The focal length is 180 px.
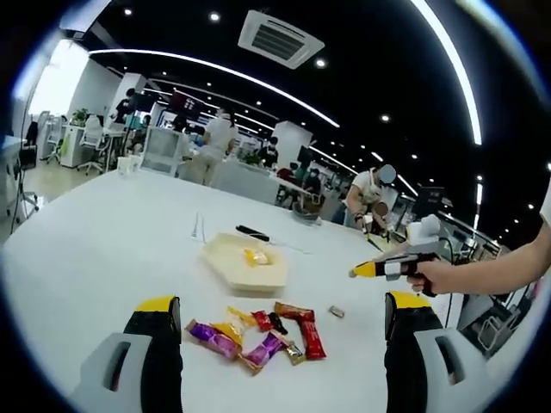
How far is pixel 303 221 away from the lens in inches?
42.53

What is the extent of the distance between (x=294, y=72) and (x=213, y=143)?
229.2 cm

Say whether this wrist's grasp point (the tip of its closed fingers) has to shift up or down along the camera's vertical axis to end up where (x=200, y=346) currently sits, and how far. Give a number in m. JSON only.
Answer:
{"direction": "down", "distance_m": 0.134}

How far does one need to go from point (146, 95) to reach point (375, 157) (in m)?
6.210

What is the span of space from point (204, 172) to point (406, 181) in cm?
586.5

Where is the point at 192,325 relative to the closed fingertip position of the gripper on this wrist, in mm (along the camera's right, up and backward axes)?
(-122, -112, -78)

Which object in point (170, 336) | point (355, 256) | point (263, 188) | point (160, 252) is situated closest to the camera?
point (170, 336)

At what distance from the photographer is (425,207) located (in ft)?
4.998

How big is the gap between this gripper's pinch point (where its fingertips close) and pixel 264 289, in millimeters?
246

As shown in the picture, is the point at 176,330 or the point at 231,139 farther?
the point at 231,139

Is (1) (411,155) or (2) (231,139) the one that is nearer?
(2) (231,139)

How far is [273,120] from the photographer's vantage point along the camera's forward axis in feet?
18.229

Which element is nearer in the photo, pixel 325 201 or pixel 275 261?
pixel 275 261

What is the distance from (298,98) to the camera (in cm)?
354.0

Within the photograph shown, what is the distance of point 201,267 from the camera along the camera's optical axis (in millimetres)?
353

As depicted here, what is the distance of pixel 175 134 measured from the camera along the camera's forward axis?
163.5 cm

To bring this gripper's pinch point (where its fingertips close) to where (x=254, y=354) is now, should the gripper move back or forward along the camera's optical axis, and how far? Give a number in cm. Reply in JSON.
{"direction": "forward", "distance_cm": 7.0}

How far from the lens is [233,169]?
110.7 centimetres

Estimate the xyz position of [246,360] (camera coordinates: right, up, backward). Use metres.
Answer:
(-0.044, -0.200, -0.184)

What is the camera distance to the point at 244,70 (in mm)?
2877

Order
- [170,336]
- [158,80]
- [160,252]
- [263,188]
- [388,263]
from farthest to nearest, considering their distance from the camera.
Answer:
[158,80] → [263,188] → [160,252] → [388,263] → [170,336]

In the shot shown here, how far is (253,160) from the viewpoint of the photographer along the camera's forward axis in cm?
324.4

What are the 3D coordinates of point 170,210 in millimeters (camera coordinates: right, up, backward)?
(-360, 6, -530)

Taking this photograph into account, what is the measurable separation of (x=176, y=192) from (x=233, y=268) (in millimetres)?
521

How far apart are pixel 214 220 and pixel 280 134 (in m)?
5.319

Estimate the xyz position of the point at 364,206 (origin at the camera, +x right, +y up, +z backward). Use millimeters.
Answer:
(786, 57, -1547)

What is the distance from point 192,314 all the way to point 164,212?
390mm
